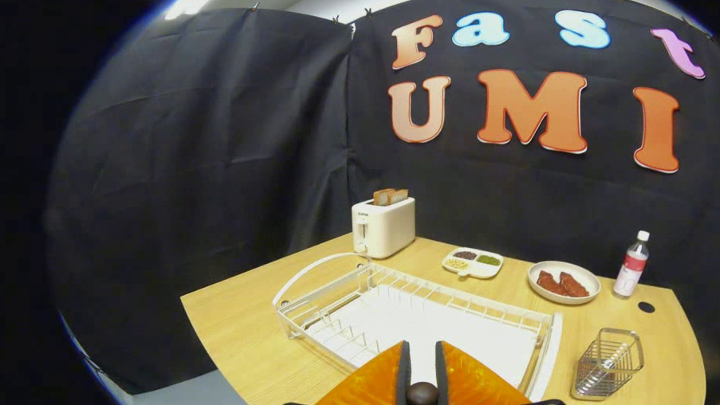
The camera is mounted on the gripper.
Operator: Please determine how far apart the small bottle at (631, 265) and the spoon at (422, 399) are. I need it in inches.
Robot: Best guess: 25.5 inches.
Operator: Please determine how far apart the divided snack dish at (472, 262) and the white toaster at (383, 226) are. I need it in inches.
Robot: Best guess: 10.7 inches.
Operator: Please determine how far apart the spot at (510, 204) and the spot at (391, 212) are. I need it in inches.
Robot: Best guess: 15.5 inches.
Operator: Please determine how far apart the spot at (430, 303) and the spot at (572, 257) are. I need it in inches.
Robot: Best guess: 20.7 inches.
Operator: Please determine how far apart the spot at (310, 288) and the spot at (283, 90) are. I need it in inches.
Robot: Best guess: 38.2 inches.
